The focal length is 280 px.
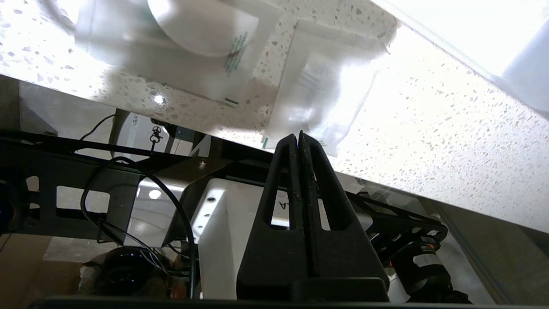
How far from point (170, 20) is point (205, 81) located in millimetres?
41

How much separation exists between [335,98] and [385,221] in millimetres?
372

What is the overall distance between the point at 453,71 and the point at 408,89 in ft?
0.128

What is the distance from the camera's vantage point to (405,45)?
0.204m

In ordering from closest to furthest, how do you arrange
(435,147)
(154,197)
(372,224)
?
(435,147) < (154,197) < (372,224)

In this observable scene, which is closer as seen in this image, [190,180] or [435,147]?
[435,147]

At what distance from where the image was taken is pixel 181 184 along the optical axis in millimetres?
340

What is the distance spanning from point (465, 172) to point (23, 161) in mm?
489

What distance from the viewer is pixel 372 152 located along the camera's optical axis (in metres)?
0.272

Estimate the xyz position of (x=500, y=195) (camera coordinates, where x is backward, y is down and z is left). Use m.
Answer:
(-0.381, 0.053, -0.307)

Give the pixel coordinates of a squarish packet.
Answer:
(171, 52)

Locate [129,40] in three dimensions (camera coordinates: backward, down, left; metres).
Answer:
(-0.157, -0.066, 0.083)

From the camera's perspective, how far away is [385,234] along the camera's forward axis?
0.541 meters

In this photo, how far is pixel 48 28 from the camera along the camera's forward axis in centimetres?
14.9

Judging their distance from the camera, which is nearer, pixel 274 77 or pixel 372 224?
pixel 274 77

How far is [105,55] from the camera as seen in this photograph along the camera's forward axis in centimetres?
16.1

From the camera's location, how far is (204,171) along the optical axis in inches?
14.45

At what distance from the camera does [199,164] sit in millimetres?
370

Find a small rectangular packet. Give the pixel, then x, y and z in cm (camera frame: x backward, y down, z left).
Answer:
(321,89), at (-20.1, -4.9, -3.3)

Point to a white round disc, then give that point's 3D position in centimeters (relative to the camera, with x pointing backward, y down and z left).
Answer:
[197,25], at (-15.7, -7.4, 4.4)
